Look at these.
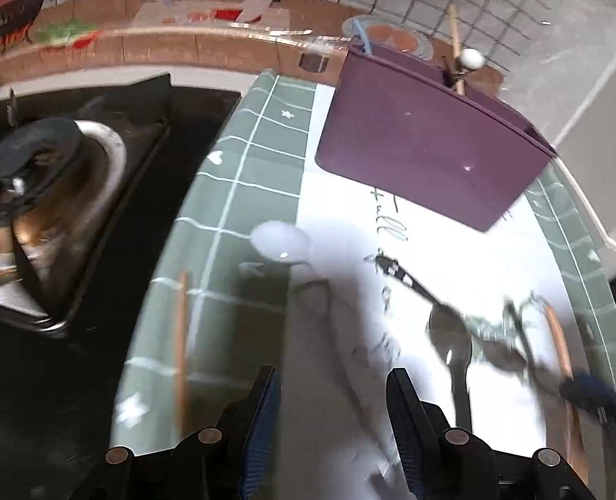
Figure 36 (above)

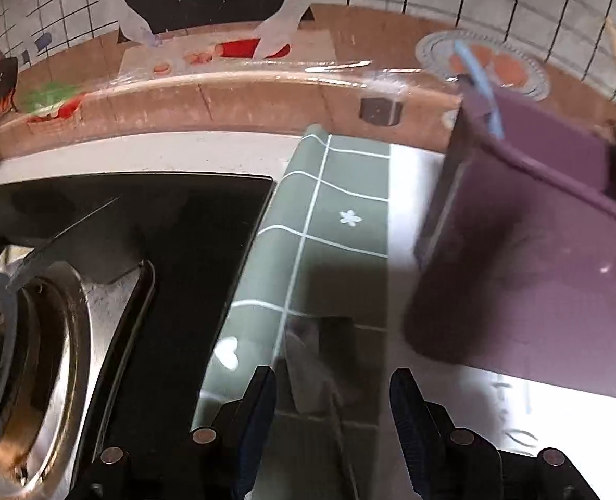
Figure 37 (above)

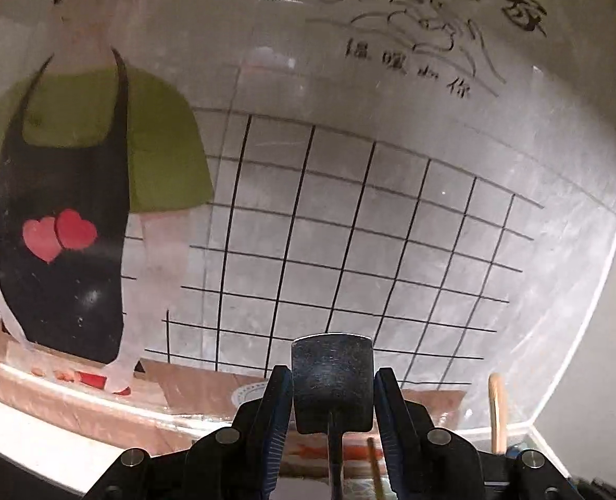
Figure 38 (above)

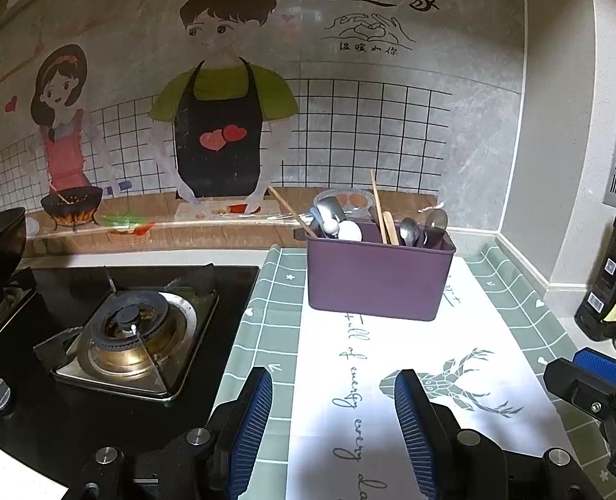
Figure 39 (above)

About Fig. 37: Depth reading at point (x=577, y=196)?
about 6.2 centimeters
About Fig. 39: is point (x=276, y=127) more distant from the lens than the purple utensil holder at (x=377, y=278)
yes
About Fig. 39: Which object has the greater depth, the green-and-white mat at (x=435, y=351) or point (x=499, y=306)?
point (x=499, y=306)
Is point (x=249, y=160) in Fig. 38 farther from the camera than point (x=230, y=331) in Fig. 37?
yes
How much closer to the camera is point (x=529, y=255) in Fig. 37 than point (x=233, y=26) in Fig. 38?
9.0 centimeters
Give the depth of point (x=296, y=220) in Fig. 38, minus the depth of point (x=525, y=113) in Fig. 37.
9.9 centimeters
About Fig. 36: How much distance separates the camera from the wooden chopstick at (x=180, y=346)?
about 15.0 centimeters
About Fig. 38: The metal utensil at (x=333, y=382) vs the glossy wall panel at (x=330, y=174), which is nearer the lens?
the metal utensil
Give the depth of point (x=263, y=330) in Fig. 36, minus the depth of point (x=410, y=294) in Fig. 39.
-22.9 centimeters
